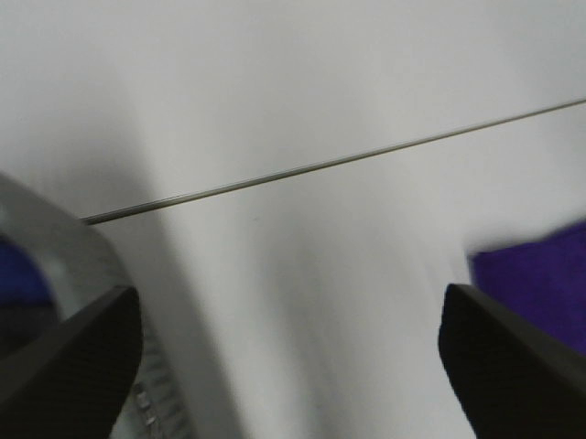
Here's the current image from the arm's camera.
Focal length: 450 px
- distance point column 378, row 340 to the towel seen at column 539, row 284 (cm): 13.1
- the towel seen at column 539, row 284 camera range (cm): 35.0
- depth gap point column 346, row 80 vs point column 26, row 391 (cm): 33.3
